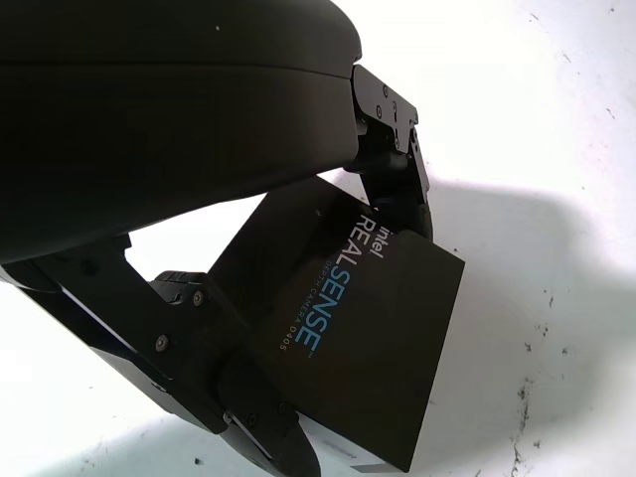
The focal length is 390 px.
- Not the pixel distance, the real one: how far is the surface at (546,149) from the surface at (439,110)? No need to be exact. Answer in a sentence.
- The surface at (546,149) and the surface at (439,110) sit about 8 cm from each other.
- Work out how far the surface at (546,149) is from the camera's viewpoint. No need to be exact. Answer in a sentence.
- Relative to the camera, the surface at (546,149) sits at a depth of 26 cm.
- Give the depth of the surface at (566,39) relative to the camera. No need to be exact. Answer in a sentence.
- Seen from the camera, the surface at (566,39) lies at a depth of 28 cm.
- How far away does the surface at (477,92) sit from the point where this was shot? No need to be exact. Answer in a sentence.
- In this image, the depth of the surface at (477,92) is roughly 26 cm.
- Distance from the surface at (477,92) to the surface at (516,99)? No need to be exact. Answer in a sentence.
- The distance from the surface at (516,99) to the surface at (477,92) is 3 cm.
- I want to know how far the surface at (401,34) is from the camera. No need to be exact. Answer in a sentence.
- Looking through the camera, the surface at (401,34) is about 26 cm away.
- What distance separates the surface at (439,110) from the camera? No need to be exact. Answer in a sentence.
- From the lens, the surface at (439,110) is about 25 cm away.
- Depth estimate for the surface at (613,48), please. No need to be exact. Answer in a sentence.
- Relative to the camera, the surface at (613,48) sits at a depth of 29 cm.
